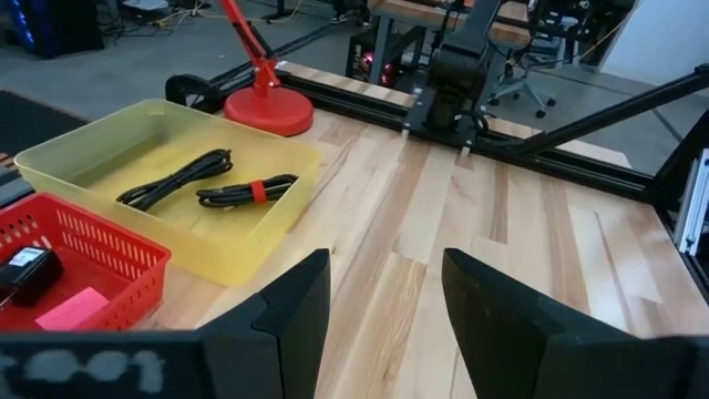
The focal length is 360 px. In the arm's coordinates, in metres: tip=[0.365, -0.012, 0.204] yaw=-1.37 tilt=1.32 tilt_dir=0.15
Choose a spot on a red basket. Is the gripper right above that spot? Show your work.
Red basket: at (111, 249)
Spot straight below the gripper: below the picture
Gap right in the picture ≈ -0.201 m
Gap up in the picture ≈ 0.155 m
Picture right, in the arm's axes = (cos(yaw), sin(yaw)) = (cos(-1.37), sin(-1.37)) = (0.199, -0.980)
Picture up, in the arm's axes = (-sin(yaw), cos(yaw)) = (0.980, 0.199)
Move = gap right × picture right + gap up × picture up = -0.201 × (0.199, -0.980) + 0.155 × (0.980, 0.199) = (0.112, 0.228) m
Goal = tip + move = (0.365, -0.012) + (0.112, 0.228) = (0.477, 0.216) m
Length of the move = √(0.112² + 0.228²) = 0.254 m
Lined up (within 0.02 m)? 0.254 ≥ 0.02, so no
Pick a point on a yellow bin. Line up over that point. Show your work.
Yellow bin: at (76, 140)
Spot straight below the gripper: below the picture
Gap right in the picture ≈ -0.299 m
Gap up in the picture ≈ 0.281 m
Picture right, in the arm's axes = (cos(yaw), sin(yaw)) = (cos(-1.37), sin(-1.37)) = (0.199, -0.980)
Picture up, in the arm's axes = (-sin(yaw), cos(yaw)) = (0.980, 0.199)
Move = gap right × picture right + gap up × picture up = -0.299 × (0.199, -0.980) + 0.281 × (0.980, 0.199) = (0.216, 0.349) m
Goal = tip + move = (0.365, -0.012) + (0.216, 0.349) = (0.581, 0.337) m
Length of the move = √(0.216² + 0.349²) = 0.410 m
Lined up to begin with (within 0.02 m)? 0.410 ≥ 0.02, so no
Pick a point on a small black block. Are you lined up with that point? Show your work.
Small black block: at (23, 272)
Spot straight below the gripper: below the picture
Gap right in the picture ≈ -0.250 m
Gap up in the picture ≈ 0.122 m
Picture right, in the arm's axes = (cos(yaw), sin(yaw)) = (cos(-1.37), sin(-1.37)) = (0.199, -0.980)
Picture up, in the arm's axes = (-sin(yaw), cos(yaw)) = (0.980, 0.199)
Move = gap right × picture right + gap up × picture up = -0.250 × (0.199, -0.980) + 0.122 × (0.980, 0.199) = (0.070, 0.269) m
Goal = tip + move = (0.365, -0.012) + (0.070, 0.269) = (0.435, 0.257) m
Length of the move = √(0.070² + 0.269²) = 0.278 m
Lined up (within 0.02 m)? 0.278 ≥ 0.02, so no
